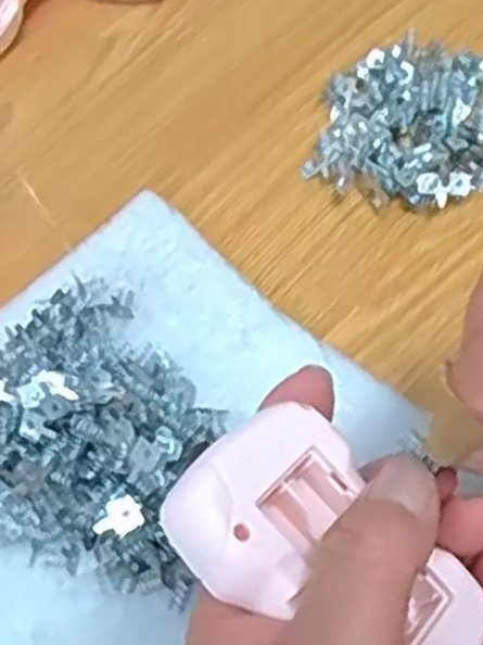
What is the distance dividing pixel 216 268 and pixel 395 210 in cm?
8.2

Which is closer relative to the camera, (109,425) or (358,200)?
(109,425)

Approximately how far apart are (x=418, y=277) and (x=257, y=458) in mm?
162

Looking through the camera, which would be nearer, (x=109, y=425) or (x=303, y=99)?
(x=109, y=425)

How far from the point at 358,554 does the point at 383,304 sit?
170mm

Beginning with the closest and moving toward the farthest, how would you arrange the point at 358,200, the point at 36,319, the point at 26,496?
1. the point at 26,496
2. the point at 36,319
3. the point at 358,200

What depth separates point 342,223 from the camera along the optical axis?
0.369 m

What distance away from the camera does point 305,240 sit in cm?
36.5

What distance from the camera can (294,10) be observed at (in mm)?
454

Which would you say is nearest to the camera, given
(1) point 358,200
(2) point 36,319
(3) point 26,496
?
(3) point 26,496

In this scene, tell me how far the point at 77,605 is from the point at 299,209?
0.185 metres

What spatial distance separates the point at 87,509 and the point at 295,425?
0.098 m

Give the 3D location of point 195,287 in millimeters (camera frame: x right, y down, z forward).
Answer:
(-18, -14, 346)

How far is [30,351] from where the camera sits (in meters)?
0.321

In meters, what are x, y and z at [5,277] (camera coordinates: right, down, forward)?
(-0.097, -0.018, 0.366)

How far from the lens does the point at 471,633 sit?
216 mm

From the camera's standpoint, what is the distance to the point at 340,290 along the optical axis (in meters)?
0.351

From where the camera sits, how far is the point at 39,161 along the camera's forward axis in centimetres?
40.1

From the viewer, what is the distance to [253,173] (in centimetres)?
38.7

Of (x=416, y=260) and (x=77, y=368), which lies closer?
(x=77, y=368)

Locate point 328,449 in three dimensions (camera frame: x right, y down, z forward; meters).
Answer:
(0.023, 0.033, 0.227)

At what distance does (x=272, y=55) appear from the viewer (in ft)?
1.420
